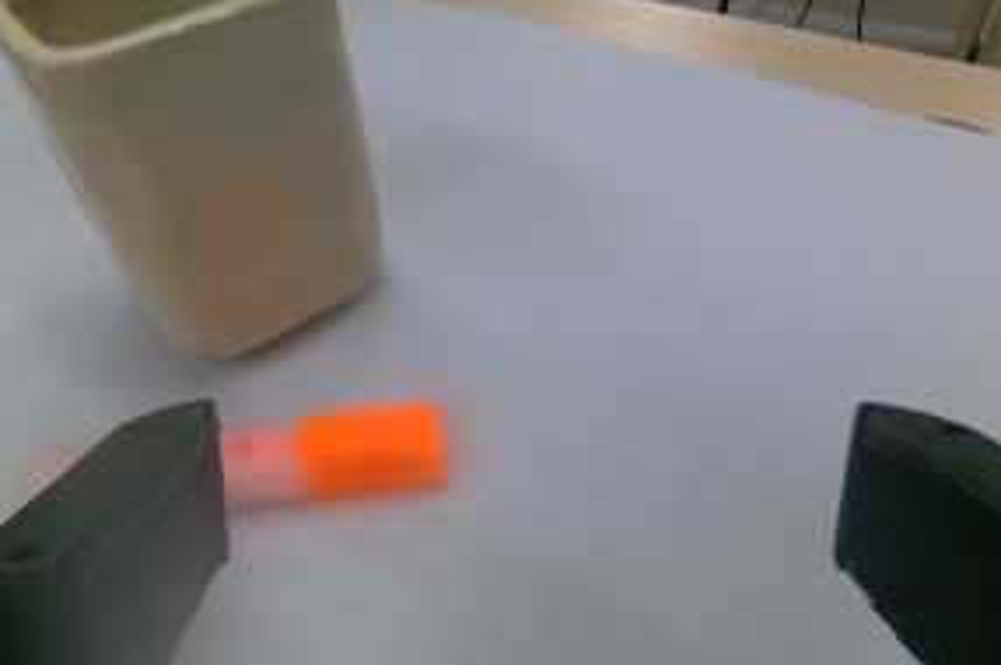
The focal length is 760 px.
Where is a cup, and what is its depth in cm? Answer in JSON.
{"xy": [180, 64], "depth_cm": 18.0}
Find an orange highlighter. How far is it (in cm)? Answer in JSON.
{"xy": [355, 449], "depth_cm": 20.8}
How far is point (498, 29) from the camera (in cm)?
40.1
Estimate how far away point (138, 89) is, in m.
0.178
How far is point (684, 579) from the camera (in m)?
0.188
